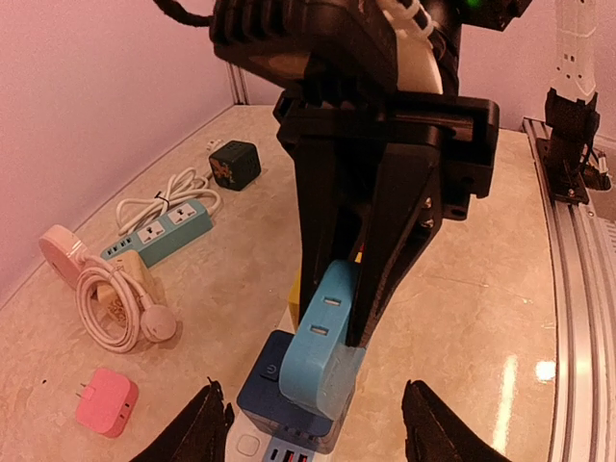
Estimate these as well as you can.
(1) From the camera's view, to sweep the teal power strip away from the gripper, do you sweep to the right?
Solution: No.
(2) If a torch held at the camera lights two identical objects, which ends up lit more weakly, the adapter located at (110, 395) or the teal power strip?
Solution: The teal power strip.
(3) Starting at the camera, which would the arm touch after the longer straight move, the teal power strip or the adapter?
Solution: The teal power strip.
